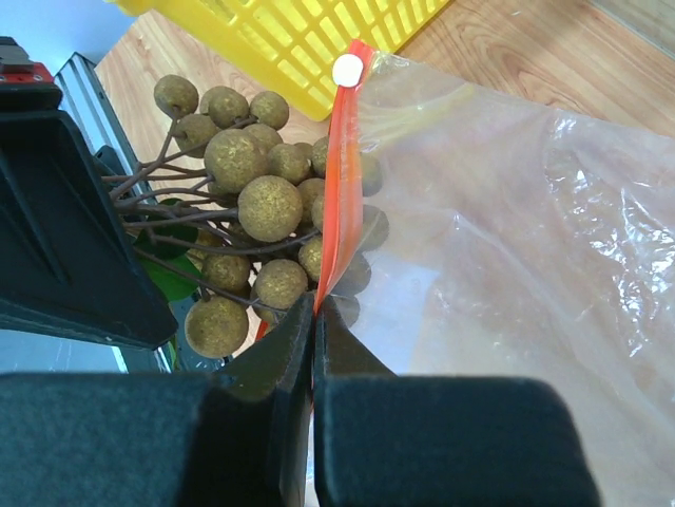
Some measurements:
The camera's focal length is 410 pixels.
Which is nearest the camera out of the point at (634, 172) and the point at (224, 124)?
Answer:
the point at (224, 124)
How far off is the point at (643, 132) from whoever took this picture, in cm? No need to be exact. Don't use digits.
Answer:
thirty centimetres
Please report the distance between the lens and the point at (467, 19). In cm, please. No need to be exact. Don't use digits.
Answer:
thirty-eight centimetres
